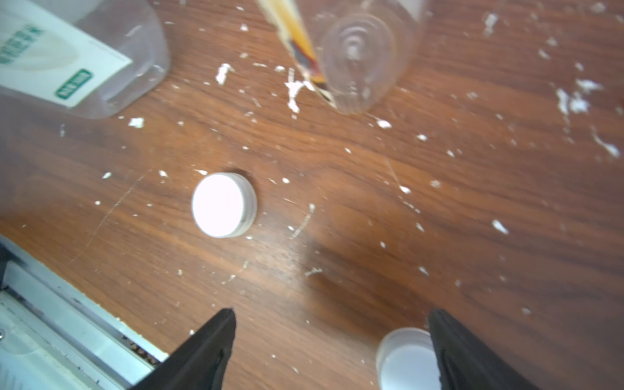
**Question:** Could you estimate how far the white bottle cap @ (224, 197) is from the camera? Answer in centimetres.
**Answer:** Approximately 14.1 cm.

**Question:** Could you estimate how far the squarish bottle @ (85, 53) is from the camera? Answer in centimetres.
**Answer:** Approximately 13.4 cm.

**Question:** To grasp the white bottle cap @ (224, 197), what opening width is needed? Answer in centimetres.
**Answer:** Probably around 4.3 cm.

